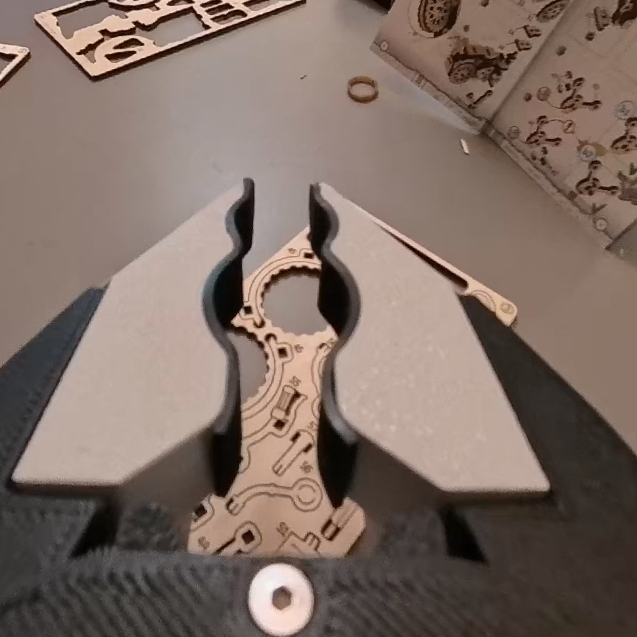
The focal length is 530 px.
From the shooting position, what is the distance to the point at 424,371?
82 millimetres

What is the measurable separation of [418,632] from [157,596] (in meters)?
0.024

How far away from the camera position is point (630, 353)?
0.705 ft

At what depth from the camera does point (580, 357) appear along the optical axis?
21.3 centimetres

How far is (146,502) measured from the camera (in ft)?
0.222

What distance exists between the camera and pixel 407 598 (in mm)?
56

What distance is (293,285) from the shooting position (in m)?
0.220

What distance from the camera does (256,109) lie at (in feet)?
0.917

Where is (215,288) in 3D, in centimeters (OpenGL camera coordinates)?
(-1.9, 0.6, -9.6)

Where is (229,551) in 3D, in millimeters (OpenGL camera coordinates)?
(-27, -66, -167)

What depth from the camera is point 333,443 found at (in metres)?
0.079

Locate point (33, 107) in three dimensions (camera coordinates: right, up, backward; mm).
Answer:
(-159, 118, -269)

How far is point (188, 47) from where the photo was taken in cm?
30.7
